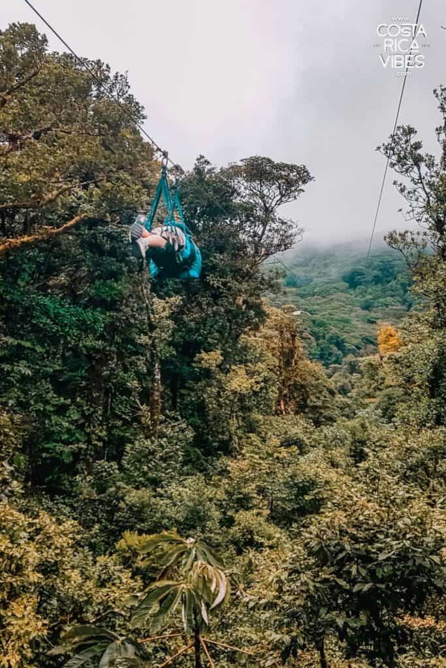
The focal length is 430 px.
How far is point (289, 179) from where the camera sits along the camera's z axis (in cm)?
1281

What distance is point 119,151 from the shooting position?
28.3 feet

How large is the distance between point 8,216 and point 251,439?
7.06 meters

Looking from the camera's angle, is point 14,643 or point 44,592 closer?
point 14,643

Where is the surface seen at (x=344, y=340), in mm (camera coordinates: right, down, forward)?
(7795, 440, 27859)

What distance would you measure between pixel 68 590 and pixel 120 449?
210 inches

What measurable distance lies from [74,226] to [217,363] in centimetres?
454

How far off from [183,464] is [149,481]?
1.66m

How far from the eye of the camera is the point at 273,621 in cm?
249

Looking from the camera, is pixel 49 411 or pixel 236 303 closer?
pixel 49 411

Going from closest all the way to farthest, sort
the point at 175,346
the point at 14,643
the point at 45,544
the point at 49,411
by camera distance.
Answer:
the point at 14,643
the point at 45,544
the point at 49,411
the point at 175,346

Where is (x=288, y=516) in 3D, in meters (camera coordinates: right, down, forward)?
(1.18, 3.29, 7.84)

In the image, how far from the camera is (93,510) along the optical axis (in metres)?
7.55

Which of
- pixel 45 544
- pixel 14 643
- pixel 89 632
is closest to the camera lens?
pixel 89 632

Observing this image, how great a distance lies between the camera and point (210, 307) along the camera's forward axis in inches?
460

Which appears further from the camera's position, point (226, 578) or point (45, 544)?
point (45, 544)

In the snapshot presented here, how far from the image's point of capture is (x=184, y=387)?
11.8 m

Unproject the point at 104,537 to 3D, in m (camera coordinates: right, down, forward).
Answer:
(-1.95, 3.36, 7.17)

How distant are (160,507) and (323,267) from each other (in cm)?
4714

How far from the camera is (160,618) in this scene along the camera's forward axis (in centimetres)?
165

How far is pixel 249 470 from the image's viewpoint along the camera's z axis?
8.29m

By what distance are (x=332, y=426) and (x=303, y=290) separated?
31.5m

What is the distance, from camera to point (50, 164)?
685 cm
